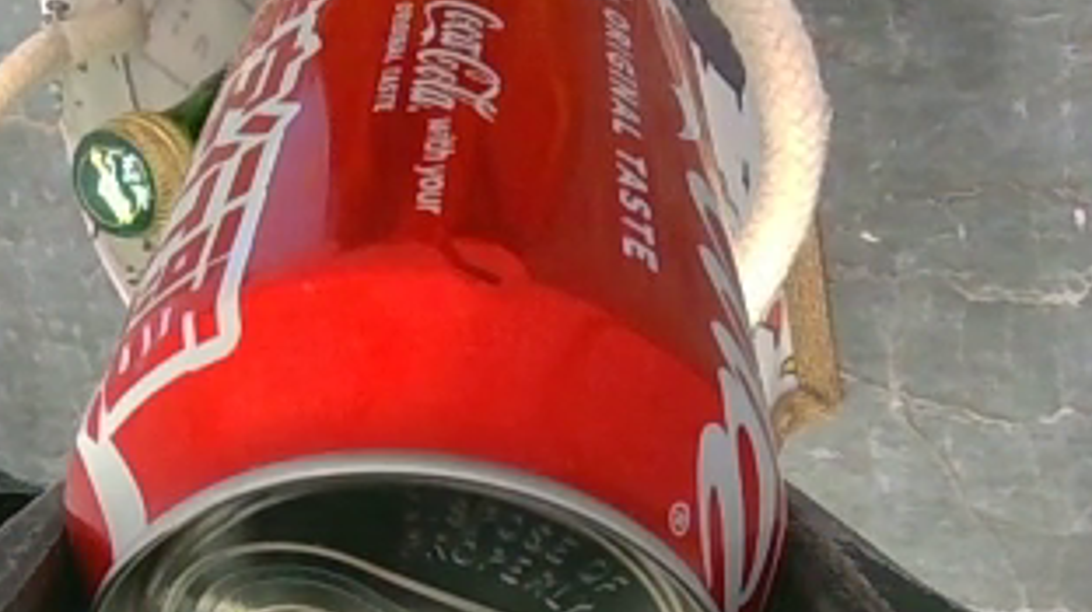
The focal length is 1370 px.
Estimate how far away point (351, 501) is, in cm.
10.0
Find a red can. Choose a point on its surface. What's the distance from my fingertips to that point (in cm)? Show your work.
Where the fingertips would meet: pixel (433, 522), depth ≈ 14.9 cm
Red can: pixel (432, 501), depth ≈ 10.0 cm
Ahead = object depth - fingertip depth = 10.0 - 14.9 = -4.9 cm
Right of the fingertips ≈ 0.0 cm
Down from the fingertips ≈ -0.7 cm
Total distance = √(ahead² + right² + down²) = √((-4.9)² + 0.0² + (-0.7)²) = 4.9 cm
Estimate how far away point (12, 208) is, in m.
0.600
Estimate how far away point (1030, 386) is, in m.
0.409
